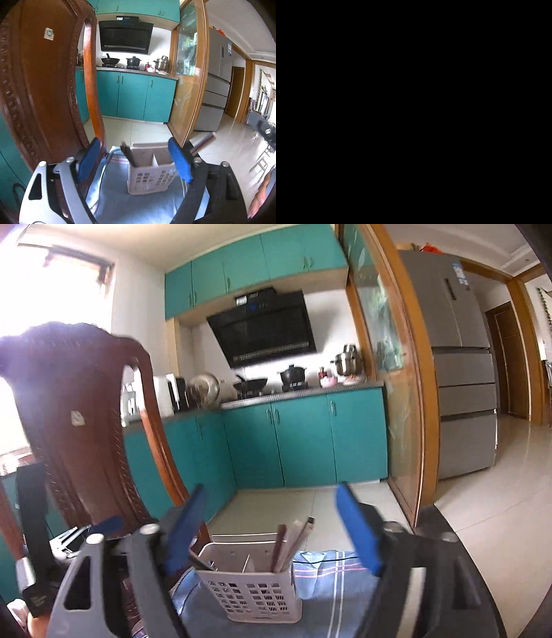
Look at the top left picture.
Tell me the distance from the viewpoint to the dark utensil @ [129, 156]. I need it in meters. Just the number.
0.188
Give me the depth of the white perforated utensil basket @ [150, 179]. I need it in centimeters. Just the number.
21.3
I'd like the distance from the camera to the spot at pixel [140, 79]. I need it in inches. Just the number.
56.9
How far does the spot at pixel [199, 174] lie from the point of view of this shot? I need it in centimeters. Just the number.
5.5
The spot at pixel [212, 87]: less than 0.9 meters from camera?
No.
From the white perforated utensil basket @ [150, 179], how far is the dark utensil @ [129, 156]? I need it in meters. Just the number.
0.093
